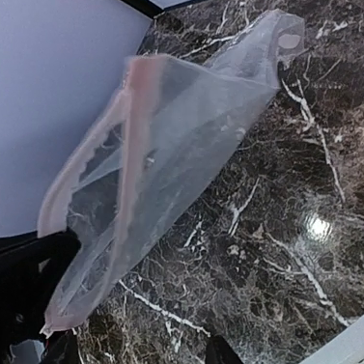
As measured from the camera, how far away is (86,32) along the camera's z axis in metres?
0.703

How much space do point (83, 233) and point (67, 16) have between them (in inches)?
26.44

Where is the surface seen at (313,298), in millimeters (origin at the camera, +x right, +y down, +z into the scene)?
(119, 101, 268)

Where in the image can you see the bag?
(159, 163)

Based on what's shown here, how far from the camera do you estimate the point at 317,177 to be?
1.002 ft

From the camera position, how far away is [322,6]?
0.351 m

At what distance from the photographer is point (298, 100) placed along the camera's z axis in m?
0.349

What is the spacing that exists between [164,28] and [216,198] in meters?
0.441

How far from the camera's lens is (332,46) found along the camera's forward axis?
0.330 metres

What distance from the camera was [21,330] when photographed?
17.1cm

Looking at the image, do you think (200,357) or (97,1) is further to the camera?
(97,1)

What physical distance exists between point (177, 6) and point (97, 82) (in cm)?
26.3

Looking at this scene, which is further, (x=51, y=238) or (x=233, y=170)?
(x=233, y=170)

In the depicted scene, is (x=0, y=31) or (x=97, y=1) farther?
(x=97, y=1)

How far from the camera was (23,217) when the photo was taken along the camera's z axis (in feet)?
2.395

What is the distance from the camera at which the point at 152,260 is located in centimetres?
45.2

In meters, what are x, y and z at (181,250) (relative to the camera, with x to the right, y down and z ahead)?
(-0.001, 0.087, 0.418)

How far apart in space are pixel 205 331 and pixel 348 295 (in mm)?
164
